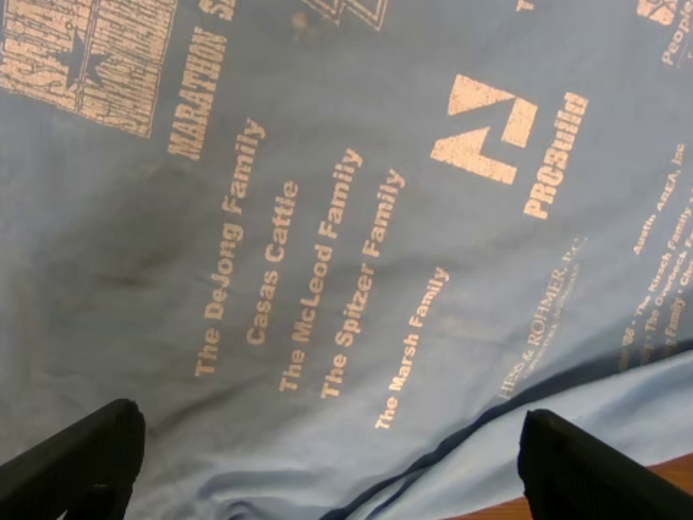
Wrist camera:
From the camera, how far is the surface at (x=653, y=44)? About 21.1 centimetres
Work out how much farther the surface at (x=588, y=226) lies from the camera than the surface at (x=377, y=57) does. About 3.7 centimetres
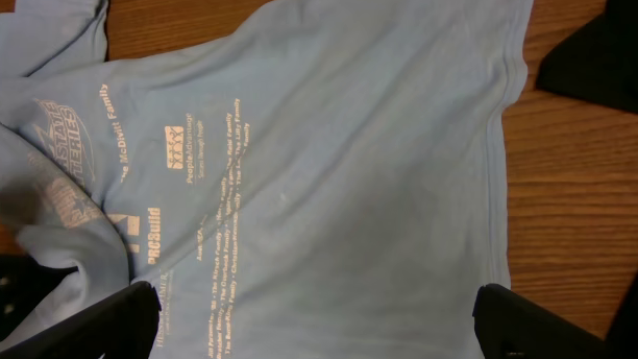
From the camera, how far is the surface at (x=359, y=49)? About 29.5 centimetres
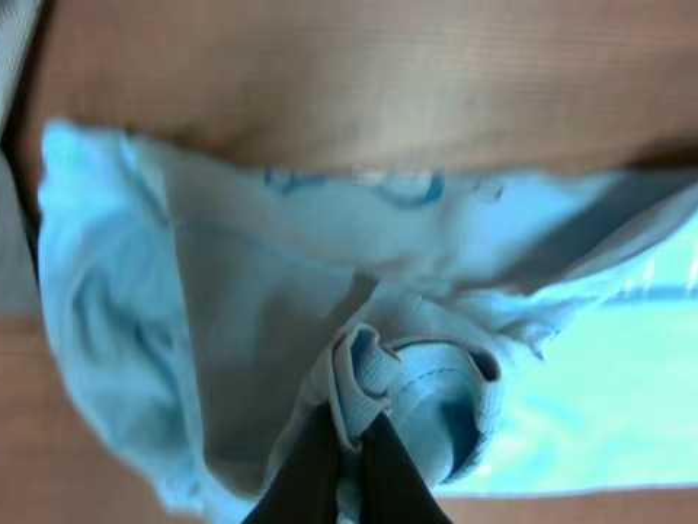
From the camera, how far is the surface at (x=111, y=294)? About 25.4 centimetres
